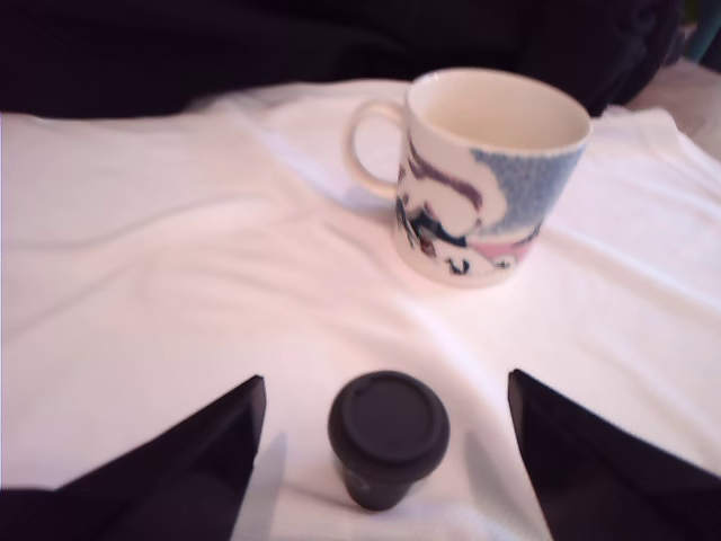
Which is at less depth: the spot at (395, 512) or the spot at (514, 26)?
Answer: The spot at (395, 512)
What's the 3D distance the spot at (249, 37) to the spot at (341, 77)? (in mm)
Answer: About 91 mm
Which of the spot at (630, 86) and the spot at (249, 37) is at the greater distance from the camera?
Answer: The spot at (630, 86)
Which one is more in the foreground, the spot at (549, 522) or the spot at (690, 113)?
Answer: The spot at (549, 522)
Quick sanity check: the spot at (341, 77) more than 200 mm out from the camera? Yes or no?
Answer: Yes
